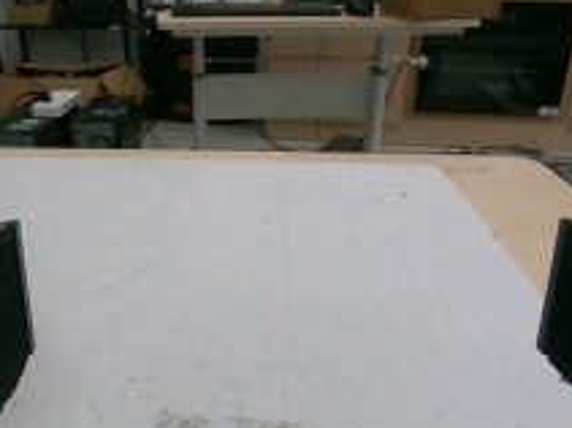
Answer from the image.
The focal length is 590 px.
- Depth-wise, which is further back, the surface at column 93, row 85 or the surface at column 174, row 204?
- the surface at column 93, row 85
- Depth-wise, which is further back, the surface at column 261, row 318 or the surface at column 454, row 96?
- the surface at column 454, row 96
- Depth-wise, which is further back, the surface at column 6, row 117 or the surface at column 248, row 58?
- the surface at column 248, row 58
